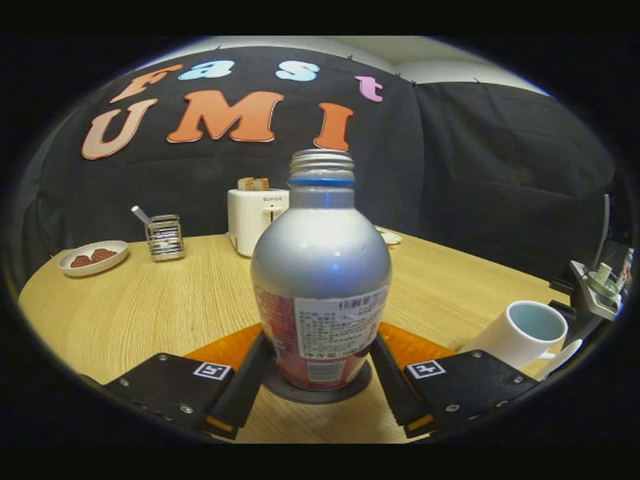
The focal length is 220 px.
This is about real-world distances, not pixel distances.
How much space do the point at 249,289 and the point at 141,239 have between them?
1.591 feet

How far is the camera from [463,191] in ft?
2.315

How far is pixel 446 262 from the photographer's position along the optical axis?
40.4cm

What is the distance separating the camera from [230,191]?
1.487 ft

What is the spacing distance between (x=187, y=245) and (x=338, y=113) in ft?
2.117

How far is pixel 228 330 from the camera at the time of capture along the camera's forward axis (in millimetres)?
187

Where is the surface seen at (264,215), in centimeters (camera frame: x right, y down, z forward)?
(-9.9, -5.0, 37.8)

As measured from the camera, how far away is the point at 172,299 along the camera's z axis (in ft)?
0.737

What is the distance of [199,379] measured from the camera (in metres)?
0.061

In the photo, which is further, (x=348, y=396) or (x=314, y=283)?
(x=348, y=396)

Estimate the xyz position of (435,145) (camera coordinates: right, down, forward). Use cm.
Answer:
(49.7, -47.2, 76.1)

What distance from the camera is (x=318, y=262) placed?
80 mm

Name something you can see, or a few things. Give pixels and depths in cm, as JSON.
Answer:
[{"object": "bottle", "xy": [321, 281], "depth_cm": 8.0}, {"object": "dark round coaster", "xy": [318, 395], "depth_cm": 11.6}, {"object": "orange mat", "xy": [415, 343], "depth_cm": 10.2}]

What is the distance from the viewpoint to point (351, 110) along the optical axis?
2.059ft

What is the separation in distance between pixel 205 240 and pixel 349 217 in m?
0.506

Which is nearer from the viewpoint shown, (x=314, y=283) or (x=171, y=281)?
(x=314, y=283)

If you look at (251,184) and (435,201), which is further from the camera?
(435,201)

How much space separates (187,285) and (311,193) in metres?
0.275
